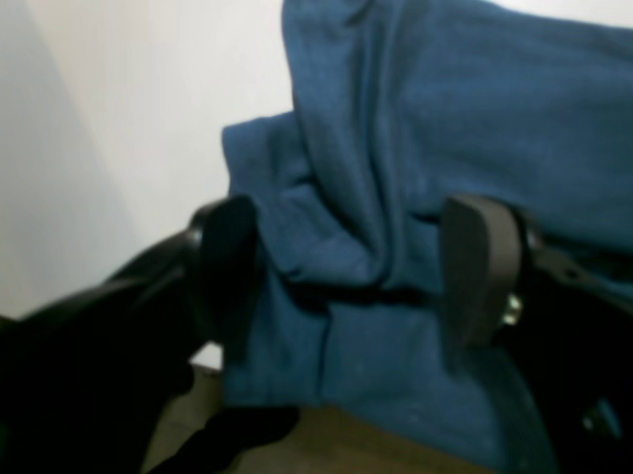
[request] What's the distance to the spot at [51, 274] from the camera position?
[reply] Approx. 18.5 cm
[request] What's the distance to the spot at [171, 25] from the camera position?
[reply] Approx. 17.1 cm
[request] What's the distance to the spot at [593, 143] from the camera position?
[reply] Approx. 10.9 cm
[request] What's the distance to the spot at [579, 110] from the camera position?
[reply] Approx. 11.0 cm
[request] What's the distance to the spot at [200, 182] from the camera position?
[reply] Approx. 16.5 cm
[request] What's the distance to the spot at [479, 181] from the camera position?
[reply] Approx. 11.7 cm
